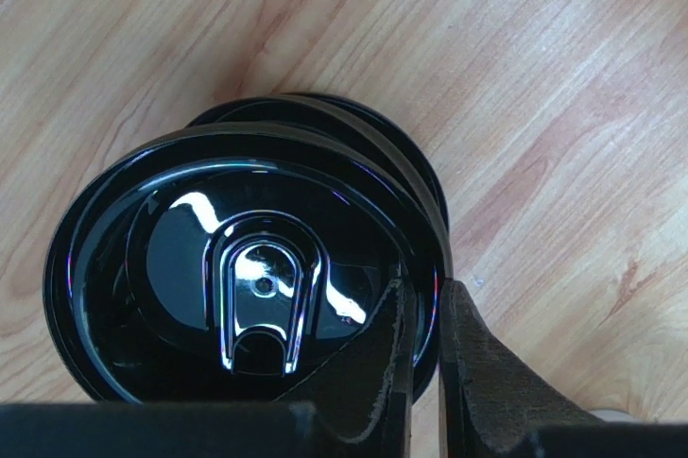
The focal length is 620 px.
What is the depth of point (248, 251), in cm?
14.8
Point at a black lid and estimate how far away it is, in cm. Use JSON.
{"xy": [240, 237], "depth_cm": 14.7}
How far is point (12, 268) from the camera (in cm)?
21.3
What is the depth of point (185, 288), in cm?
15.1
